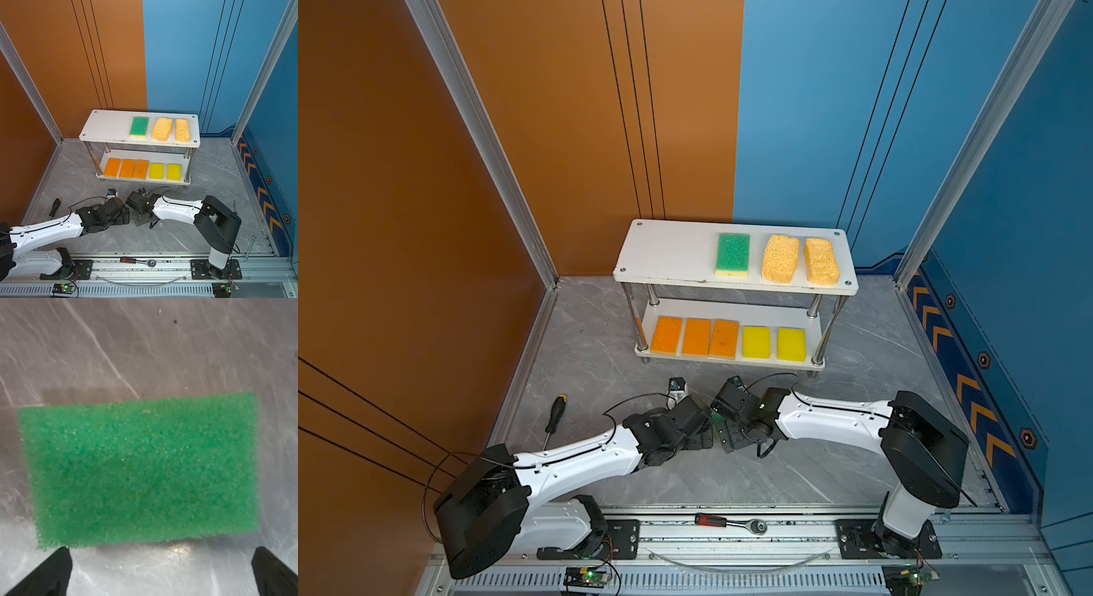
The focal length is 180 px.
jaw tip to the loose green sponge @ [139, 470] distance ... 2 in
